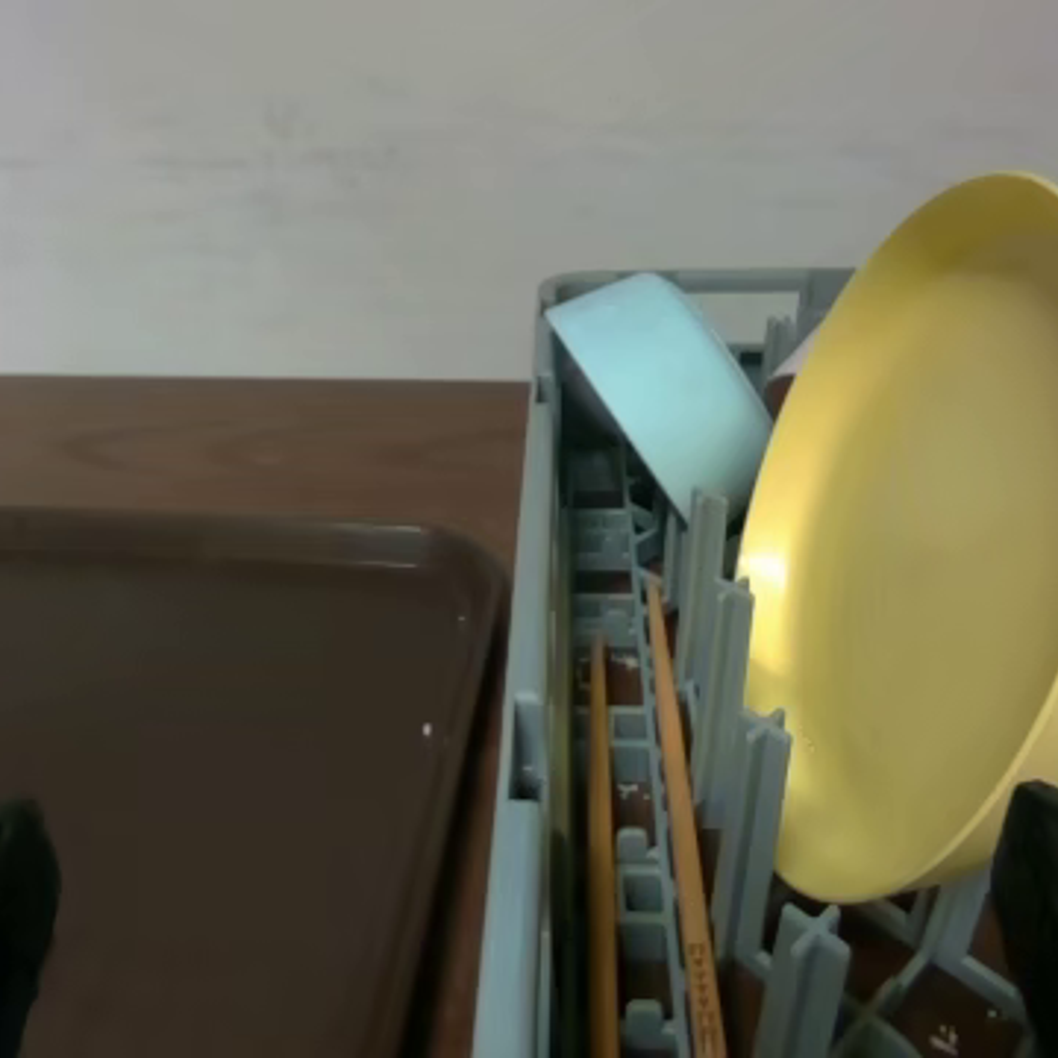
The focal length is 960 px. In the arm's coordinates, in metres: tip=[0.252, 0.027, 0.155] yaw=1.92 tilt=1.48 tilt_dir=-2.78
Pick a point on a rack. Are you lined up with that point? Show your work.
Rack: at (530, 768)
Spot straight below the gripper: below the image
Error right in the image: about 0.001 m
Error up in the image: about 0.091 m
Image right, in the arm's axes = (cos(yaw), sin(yaw)) = (cos(1.92), sin(1.92)) = (-0.342, 0.940)
Image up, in the arm's axes = (-sin(yaw), cos(yaw)) = (-0.940, -0.342)
Move = error right * image right + error up * image up = 0.001 * (-0.342, 0.940) + 0.091 * (-0.940, -0.342) = (-0.086, -0.030) m
Target = tip + move = (0.252, 0.027) + (-0.086, -0.030) = (0.166, -0.003) m
Length of the move = sqrt((-0.086)^2 + (-0.030)^2) = 0.091 m
Lined up (within 0.02 m)? 0.091 >= 0.02, so no
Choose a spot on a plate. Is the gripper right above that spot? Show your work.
Plate: at (956, 530)
Spot straight below the gripper: below the image
Error right in the image: about 0.118 m
Error up in the image: about 0.159 m
Image right, in the arm's axes = (cos(yaw), sin(yaw)) = (cos(1.92), sin(1.92)) = (-0.342, 0.940)
Image up, in the arm's axes = (-sin(yaw), cos(yaw)) = (-0.940, -0.342)
Move = error right * image right + error up * image up = 0.118 * (-0.342, 0.940) + 0.159 * (-0.940, -0.342) = (-0.190, 0.057) m
Target = tip + move = (0.252, 0.027) + (-0.190, 0.057) = (0.062, 0.084) m
Length of the move = sqrt((-0.190)^2 + 0.057^2) = 0.198 m
Lined up (within 0.02 m)? 0.198 >= 0.02, so no
